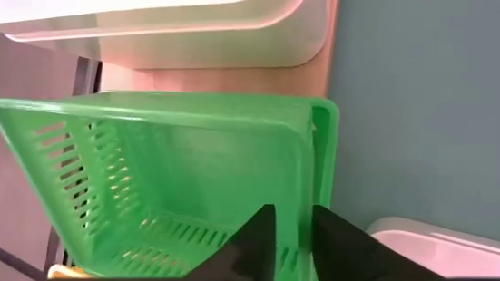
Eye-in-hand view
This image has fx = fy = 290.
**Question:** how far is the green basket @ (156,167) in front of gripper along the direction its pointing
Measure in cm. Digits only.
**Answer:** 9.9

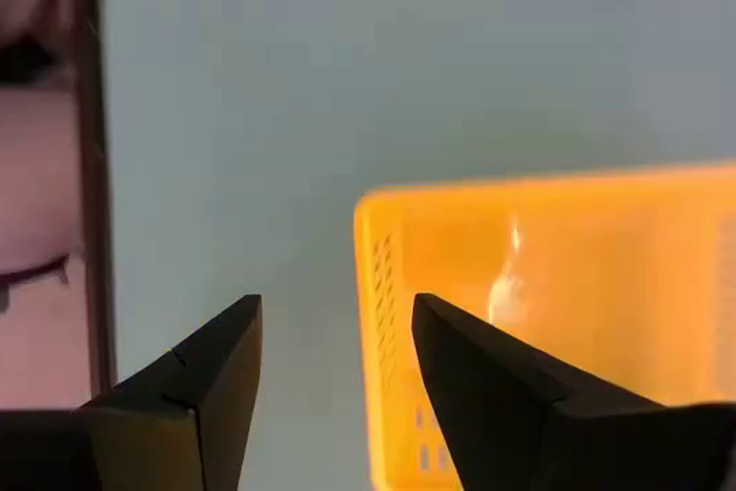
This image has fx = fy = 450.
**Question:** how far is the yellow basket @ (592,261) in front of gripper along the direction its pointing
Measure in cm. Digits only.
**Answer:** 7.8

